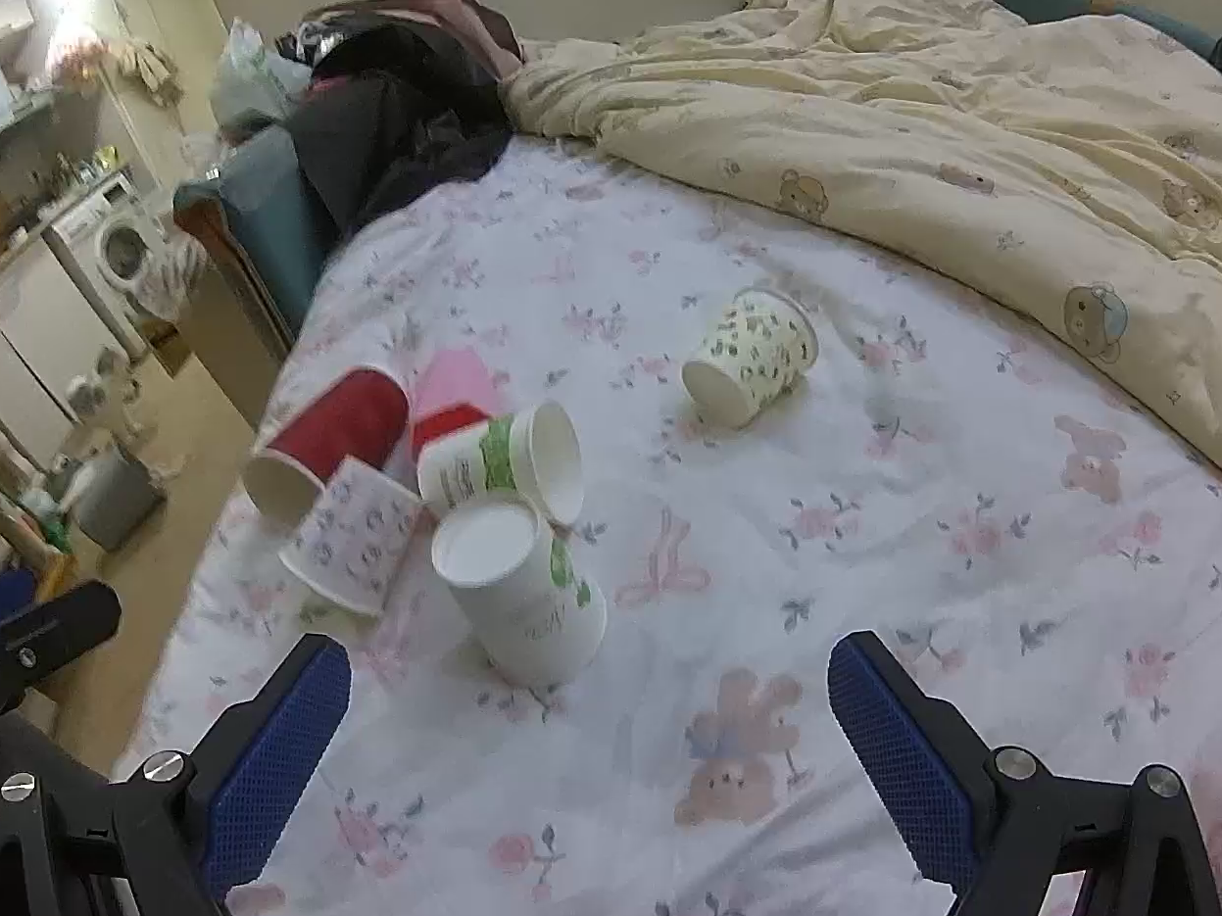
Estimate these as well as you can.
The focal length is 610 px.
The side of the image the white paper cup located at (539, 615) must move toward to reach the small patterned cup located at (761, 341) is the right.
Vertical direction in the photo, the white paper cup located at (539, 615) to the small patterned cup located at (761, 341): up.
